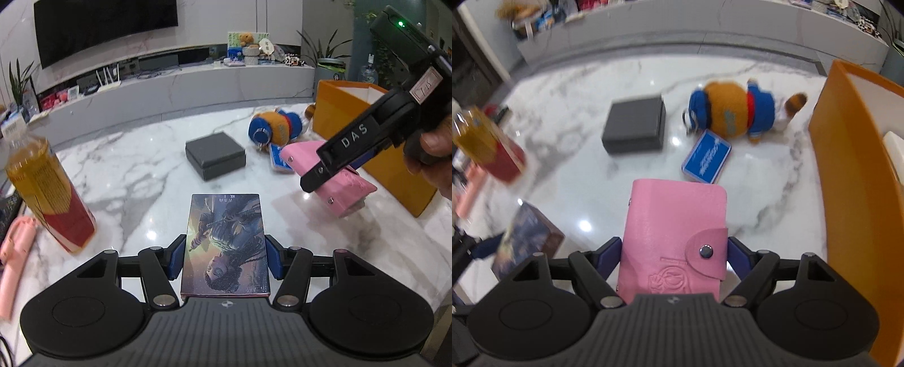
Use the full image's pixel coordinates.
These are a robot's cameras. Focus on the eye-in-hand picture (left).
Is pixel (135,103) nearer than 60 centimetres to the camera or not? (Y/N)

N

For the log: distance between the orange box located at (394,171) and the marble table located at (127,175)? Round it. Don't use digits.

forty-four centimetres

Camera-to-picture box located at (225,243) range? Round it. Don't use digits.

thirteen centimetres

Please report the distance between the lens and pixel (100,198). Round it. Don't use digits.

twenty-nine centimetres

